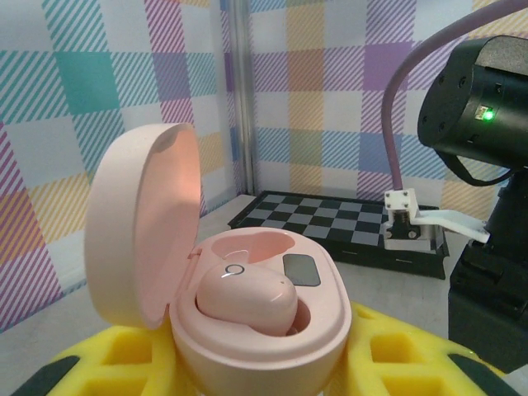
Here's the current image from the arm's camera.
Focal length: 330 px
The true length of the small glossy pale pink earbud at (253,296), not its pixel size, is twenty millimetres.
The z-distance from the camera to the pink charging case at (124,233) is forty-nine millimetres.
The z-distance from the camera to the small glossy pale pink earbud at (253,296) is sixty-two millimetres.
